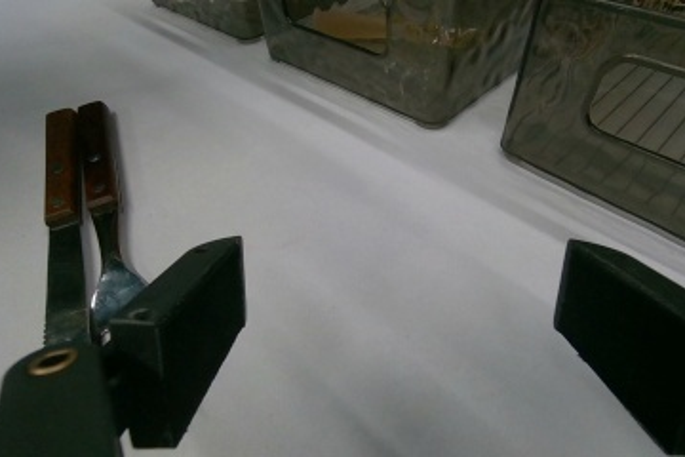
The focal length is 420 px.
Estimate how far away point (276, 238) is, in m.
0.180
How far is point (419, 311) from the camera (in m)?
0.152
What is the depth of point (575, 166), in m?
0.181
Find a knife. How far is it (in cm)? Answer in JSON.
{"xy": [67, 309], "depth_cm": 15.5}
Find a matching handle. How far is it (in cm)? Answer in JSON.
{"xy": [63, 208], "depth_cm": 18.5}
